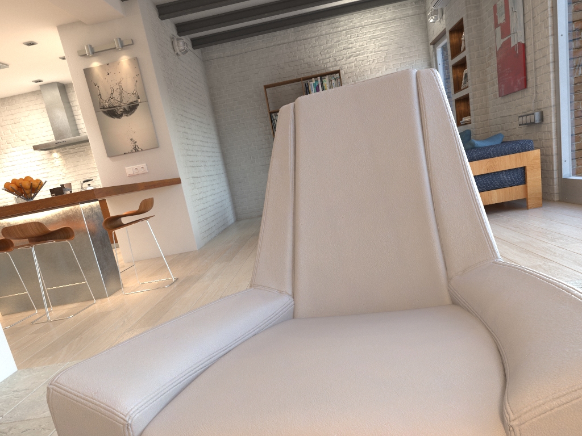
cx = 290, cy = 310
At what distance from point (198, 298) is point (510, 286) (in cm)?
292

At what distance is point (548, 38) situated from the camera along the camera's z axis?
4.46 metres

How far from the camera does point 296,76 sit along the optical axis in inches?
345

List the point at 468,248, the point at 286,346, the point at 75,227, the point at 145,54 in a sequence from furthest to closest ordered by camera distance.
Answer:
the point at 145,54, the point at 75,227, the point at 468,248, the point at 286,346

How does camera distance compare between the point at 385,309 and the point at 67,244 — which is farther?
the point at 67,244

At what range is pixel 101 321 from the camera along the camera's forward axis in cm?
358

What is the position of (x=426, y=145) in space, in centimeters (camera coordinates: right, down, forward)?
(34, -42, 126)

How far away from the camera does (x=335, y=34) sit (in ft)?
28.1

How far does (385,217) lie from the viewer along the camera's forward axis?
1.30 m

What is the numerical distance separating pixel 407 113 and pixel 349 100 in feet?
0.57

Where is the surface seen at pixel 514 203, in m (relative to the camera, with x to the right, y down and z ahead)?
(2.35, -1.13, 5.23)

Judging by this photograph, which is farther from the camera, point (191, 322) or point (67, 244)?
point (67, 244)

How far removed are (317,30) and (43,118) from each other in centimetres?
500

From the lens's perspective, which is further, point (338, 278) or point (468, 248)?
point (338, 278)

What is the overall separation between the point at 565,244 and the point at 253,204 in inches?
272

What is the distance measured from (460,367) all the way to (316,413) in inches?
10.5

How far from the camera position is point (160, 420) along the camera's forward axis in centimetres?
91

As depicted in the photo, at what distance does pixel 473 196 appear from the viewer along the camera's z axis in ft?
3.97

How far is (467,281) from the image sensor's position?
3.79 feet

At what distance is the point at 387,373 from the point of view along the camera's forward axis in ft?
2.88

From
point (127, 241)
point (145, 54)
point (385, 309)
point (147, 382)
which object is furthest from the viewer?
point (127, 241)

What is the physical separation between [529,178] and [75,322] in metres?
4.16

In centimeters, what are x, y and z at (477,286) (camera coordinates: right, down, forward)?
(42, -5, 111)
